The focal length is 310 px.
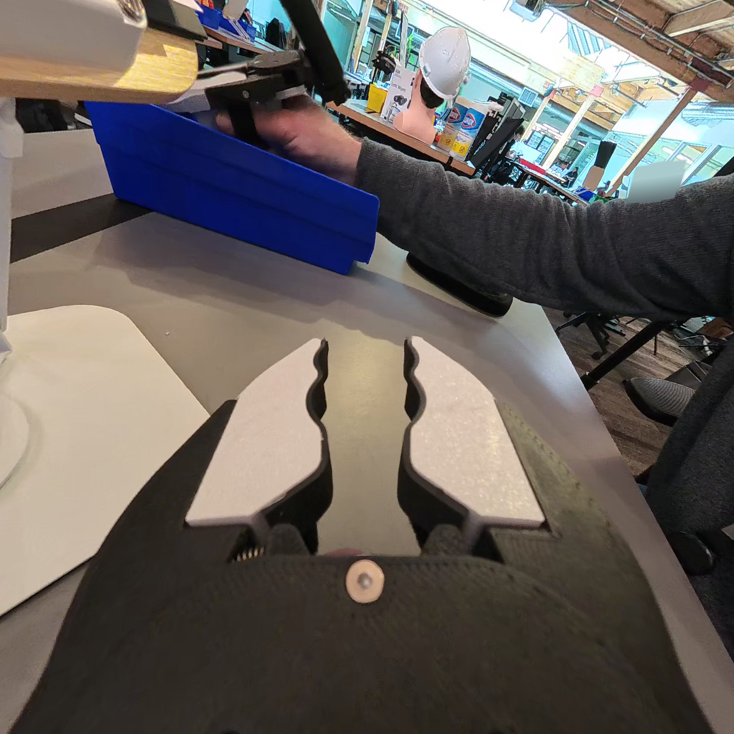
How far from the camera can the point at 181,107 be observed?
0.293 metres

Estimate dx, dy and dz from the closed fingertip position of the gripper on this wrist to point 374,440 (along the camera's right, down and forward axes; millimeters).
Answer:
(6, 66, 89)

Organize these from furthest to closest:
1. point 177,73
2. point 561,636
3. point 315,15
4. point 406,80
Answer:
point 406,80, point 315,15, point 177,73, point 561,636

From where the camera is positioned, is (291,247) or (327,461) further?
(291,247)

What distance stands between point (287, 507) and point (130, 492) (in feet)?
0.457

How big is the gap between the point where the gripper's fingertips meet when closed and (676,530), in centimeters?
36.0

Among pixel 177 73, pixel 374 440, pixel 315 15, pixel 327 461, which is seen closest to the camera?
pixel 327 461

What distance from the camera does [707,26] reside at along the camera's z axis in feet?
13.305

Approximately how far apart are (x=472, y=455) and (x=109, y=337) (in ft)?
0.811

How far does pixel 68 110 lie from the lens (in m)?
2.168

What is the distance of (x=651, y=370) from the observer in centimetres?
267.3

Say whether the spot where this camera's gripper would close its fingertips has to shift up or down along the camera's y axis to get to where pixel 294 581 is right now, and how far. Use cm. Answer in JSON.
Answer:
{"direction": "down", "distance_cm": 4.4}

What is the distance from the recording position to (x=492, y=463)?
0.073 m

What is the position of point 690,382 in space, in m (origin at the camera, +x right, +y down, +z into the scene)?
(2.005, 0.098, 1.910)

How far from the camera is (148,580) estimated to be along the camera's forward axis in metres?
0.052

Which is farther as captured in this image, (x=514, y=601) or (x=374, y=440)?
(x=374, y=440)

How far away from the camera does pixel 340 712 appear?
37mm

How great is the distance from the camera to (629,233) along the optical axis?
1.044ft

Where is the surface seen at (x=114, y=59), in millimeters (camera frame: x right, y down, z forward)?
(-85, -104, 104)

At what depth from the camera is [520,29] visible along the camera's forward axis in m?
4.989

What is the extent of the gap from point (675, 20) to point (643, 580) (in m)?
8.225

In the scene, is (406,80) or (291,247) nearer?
(291,247)

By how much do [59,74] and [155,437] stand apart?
0.156 m

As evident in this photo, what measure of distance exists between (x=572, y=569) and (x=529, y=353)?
0.416m

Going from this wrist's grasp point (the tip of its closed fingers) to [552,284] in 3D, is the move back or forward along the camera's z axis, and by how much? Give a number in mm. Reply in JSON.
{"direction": "forward", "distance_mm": 234}

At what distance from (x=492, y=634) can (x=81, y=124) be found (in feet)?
10.794

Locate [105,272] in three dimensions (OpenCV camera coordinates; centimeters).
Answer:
(-21.7, -7.9, 25.5)
